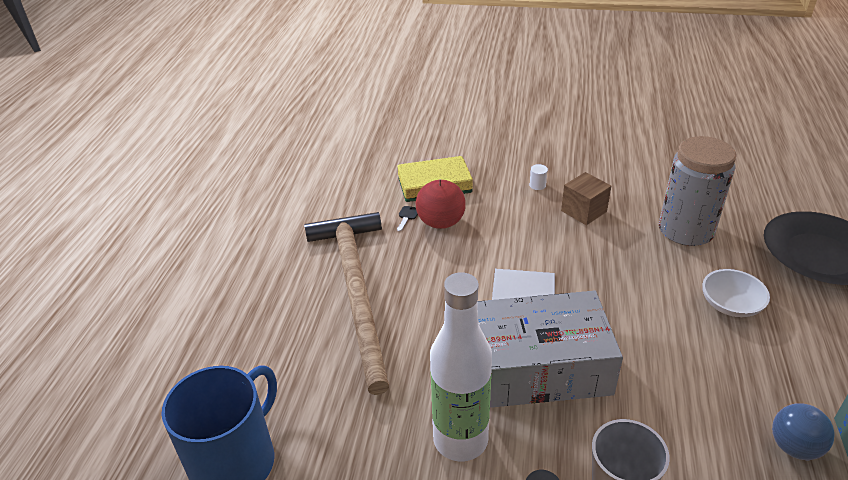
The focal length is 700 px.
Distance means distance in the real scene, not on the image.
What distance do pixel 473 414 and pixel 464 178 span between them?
48.1 centimetres

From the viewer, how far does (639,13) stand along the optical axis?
1619 mm

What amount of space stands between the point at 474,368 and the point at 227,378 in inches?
10.32

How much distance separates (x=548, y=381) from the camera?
0.78 metres

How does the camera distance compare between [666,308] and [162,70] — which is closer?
[666,308]

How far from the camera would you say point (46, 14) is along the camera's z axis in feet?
5.66

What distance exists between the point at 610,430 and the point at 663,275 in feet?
1.11

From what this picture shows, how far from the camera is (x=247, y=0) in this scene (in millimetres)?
1755

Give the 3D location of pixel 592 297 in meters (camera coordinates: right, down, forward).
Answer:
(0.199, 0.068, 0.831)

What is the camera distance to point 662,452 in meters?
0.66

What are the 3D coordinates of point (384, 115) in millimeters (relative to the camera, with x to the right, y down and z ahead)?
(-73, -230, 1302)

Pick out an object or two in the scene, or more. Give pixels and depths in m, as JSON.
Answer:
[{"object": "mug", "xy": [216, 413], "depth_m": 0.762}, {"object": "jar", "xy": [697, 190], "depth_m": 0.931}]

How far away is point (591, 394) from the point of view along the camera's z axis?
799 millimetres

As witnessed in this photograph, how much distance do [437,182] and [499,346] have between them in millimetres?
321

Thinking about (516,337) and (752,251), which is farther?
(752,251)

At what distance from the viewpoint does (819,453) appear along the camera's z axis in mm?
705

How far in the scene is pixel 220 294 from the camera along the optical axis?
3.123 feet

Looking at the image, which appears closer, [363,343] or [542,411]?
[542,411]
